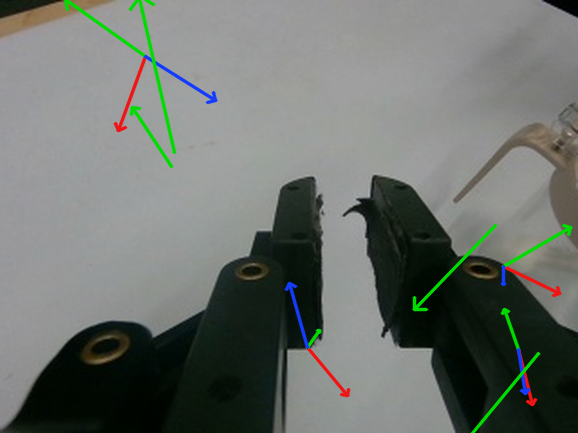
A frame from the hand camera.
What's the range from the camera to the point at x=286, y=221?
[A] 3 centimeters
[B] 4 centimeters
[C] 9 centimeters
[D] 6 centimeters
C
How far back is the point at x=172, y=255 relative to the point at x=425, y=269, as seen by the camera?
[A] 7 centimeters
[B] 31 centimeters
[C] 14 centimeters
C
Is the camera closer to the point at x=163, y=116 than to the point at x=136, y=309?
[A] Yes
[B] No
B
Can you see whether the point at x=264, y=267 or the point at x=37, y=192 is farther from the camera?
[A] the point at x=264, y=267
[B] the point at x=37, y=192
B
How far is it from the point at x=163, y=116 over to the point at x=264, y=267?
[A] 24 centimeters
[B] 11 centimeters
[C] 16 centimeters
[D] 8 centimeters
A
